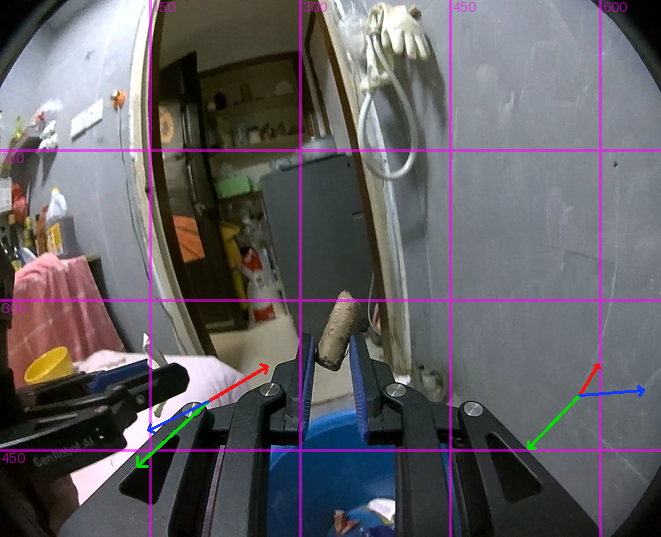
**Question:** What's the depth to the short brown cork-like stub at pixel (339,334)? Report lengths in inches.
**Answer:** Approximately 4.8 inches

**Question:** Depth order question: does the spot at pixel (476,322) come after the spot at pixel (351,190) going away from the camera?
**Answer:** No

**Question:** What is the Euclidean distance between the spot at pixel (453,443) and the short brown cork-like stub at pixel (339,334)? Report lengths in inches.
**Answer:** Approximately 2.9 inches

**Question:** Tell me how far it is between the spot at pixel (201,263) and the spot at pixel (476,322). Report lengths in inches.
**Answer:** Approximately 58.2 inches

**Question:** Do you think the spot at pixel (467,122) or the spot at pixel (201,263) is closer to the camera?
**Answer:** The spot at pixel (467,122)

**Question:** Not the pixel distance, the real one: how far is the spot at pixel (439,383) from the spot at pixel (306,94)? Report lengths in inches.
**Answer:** Approximately 81.1 inches

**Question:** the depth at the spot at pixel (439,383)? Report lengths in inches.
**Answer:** Approximately 30.1 inches

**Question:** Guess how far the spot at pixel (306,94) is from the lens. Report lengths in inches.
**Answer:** Approximately 63.7 inches

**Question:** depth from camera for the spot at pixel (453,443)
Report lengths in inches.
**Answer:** Approximately 2.4 inches

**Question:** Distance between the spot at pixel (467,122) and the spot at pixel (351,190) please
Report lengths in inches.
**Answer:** Approximately 27.4 inches

